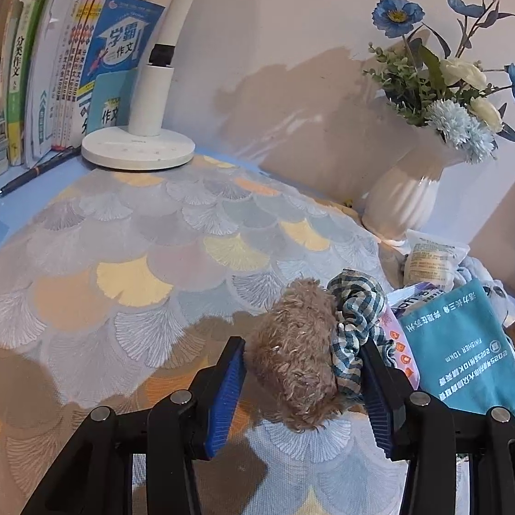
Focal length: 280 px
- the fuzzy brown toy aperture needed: 34 millimetres
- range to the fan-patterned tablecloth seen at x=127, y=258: 171 millimetres
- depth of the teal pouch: 171 millimetres
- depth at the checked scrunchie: 116 millimetres
